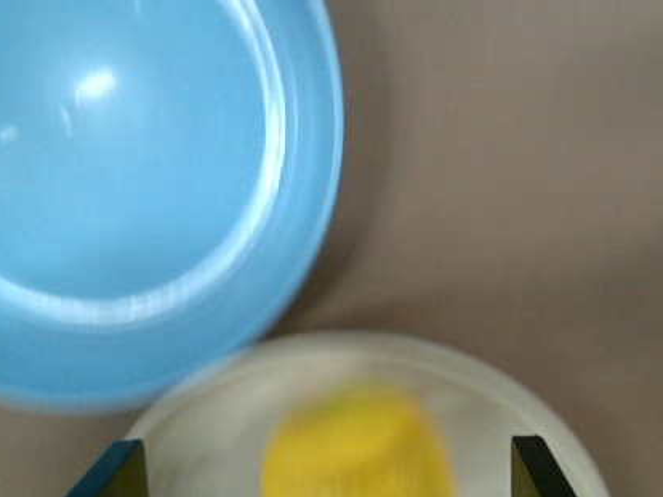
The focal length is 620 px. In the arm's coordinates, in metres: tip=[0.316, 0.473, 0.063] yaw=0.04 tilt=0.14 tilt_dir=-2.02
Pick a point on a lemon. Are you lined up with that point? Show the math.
Lemon: at (357, 494)
Where the gripper would land: (347, 366)
Offset right in the image: about 0.004 m
Offset up in the image: about -0.033 m
Image right, in the arm's axes = (cos(yaw), sin(yaw)) = (cos(0.04), sin(0.04)) = (0.999, 0.040)
Image up, in the arm's axes = (-sin(yaw), cos(yaw)) = (-0.040, 0.999)
Move = offset right * image right + offset up * image up = 0.004 * (0.999, 0.040) + (-0.033) * (-0.040, 0.999) = (0.005, -0.033) m
Goal = tip + move = (0.316, 0.473) + (0.005, -0.033) = (0.321, 0.440) m
Distance to move = sqrt(0.005^2 + (-0.033)^2) = 0.033 m
Lined up (within 0.02 m)? 0.033 >= 0.02, so no
